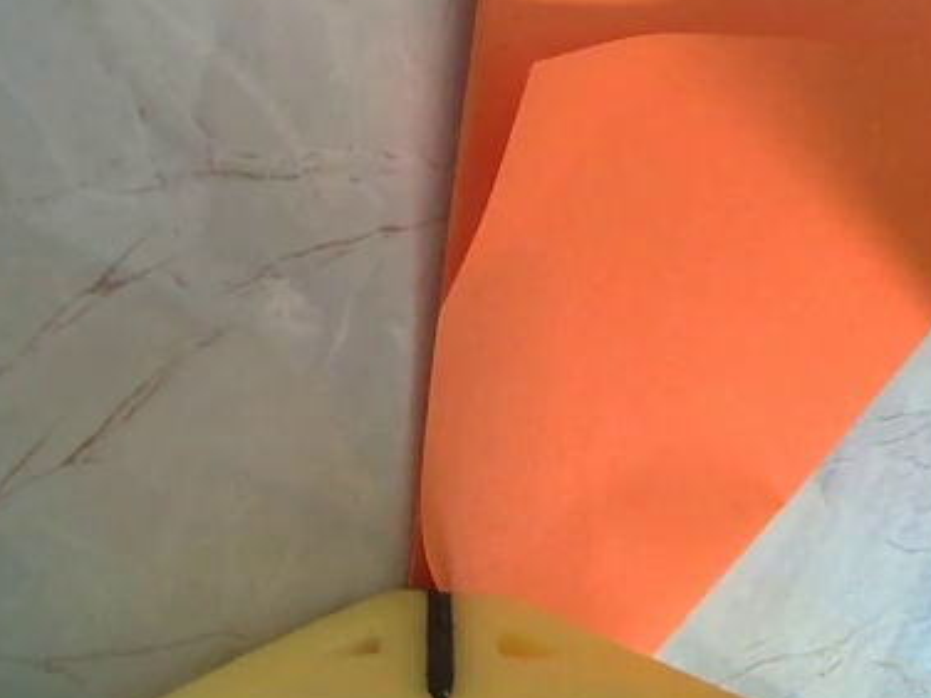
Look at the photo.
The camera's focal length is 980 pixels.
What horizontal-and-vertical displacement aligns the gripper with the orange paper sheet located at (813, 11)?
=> right: 1.5 inches, up: 2.1 inches
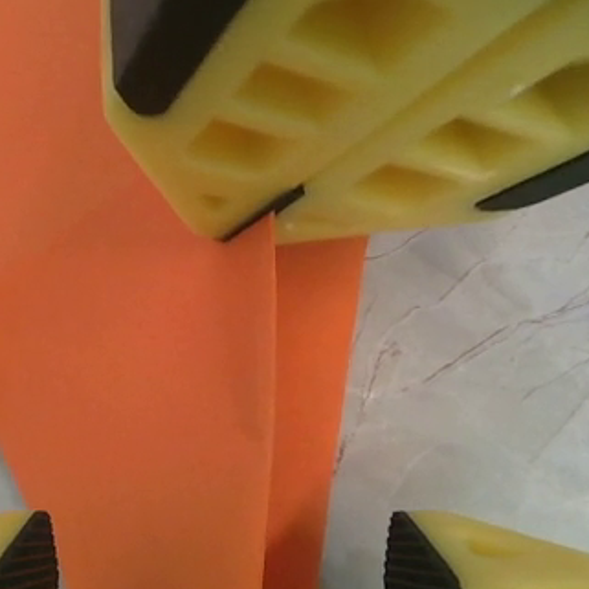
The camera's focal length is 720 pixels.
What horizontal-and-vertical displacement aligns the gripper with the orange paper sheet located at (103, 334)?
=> left: 0.8 inches, up: 0.4 inches
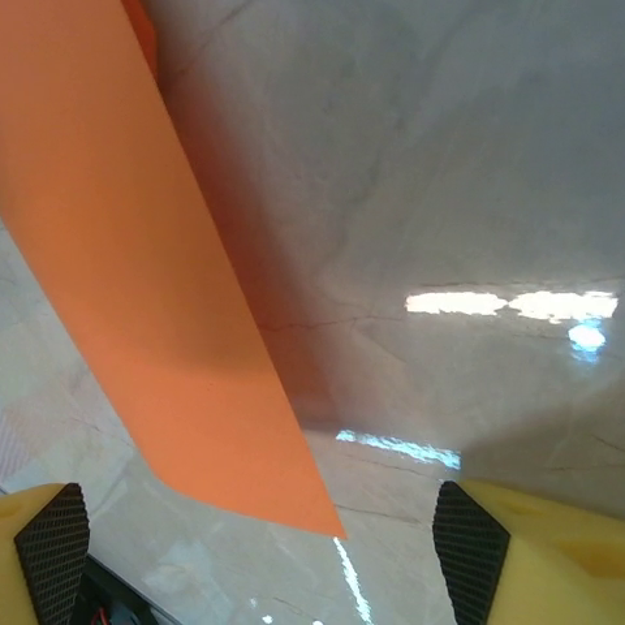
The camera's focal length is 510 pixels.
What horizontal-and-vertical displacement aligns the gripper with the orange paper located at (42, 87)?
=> left: 1.9 inches, up: 2.7 inches
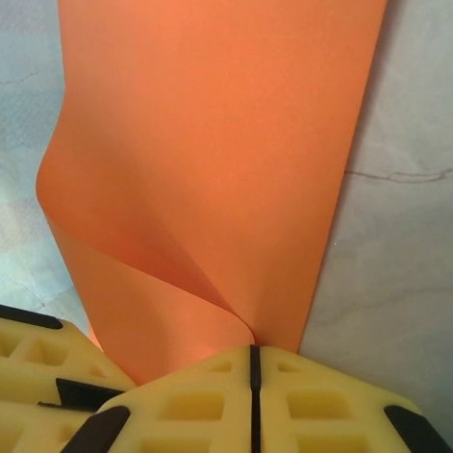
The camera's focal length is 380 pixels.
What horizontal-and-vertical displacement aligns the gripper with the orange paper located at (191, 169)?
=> left: 0.6 inches, up: 1.8 inches
